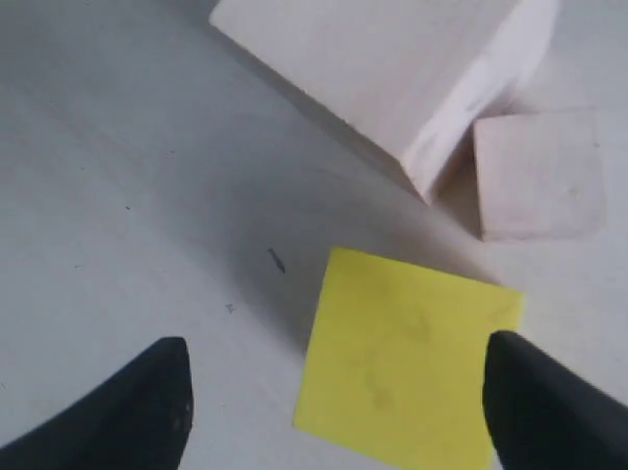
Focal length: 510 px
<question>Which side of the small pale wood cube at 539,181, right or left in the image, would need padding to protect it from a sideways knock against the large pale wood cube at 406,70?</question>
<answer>left</answer>
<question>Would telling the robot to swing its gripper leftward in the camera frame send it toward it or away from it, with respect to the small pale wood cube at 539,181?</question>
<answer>away from it</answer>
